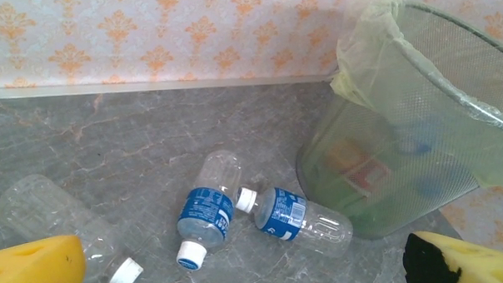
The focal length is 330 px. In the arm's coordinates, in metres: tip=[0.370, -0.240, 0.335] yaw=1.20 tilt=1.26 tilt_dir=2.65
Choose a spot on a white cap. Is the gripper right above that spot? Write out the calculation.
White cap: pixel (129, 270)
Where the gripper would land: below the picture
Offset right in the picture ≈ -0.021 m
Offset up in the picture ≈ 0.092 m
Picture right, in the arm's axes = (cos(yaw), sin(yaw)) = (cos(1.20), sin(1.20)) = (0.362, 0.932)
Picture up, in the arm's axes = (-sin(yaw), cos(yaw)) = (-0.932, 0.362)
Move = offset right * picture right + offset up * picture up = -0.021 * (0.362, 0.932) + 0.092 * (-0.932, 0.362) = (-0.093, 0.014) m
Target = tip + move = (0.370, -0.240) + (-0.093, 0.014) = (0.277, -0.226) m
Distance to move = sqrt((-0.093)^2 + 0.014^2) = 0.094 m
Lined up (within 0.02 m)? 0.094 >= 0.02, so no
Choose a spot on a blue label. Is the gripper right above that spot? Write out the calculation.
Blue label: pixel (285, 222)
Where the gripper would land: below the picture
Offset right in the picture ≈ 0.157 m
Offset up in the picture ≈ 0.176 m
Picture right, in the arm's axes = (cos(yaw), sin(yaw)) = (cos(1.20), sin(1.20)) = (0.362, 0.932)
Picture up, in the arm's axes = (-sin(yaw), cos(yaw)) = (-0.932, 0.362)
Move = offset right * picture right + offset up * picture up = 0.157 * (0.362, 0.932) + 0.176 * (-0.932, 0.362) = (-0.107, 0.210) m
Target = tip + move = (0.370, -0.240) + (-0.107, 0.210) = (0.263, -0.030) m
Distance to move = sqrt((-0.107)^2 + 0.210^2) = 0.236 m
Lined up (within 0.02 m)? 0.236 >= 0.02, so no
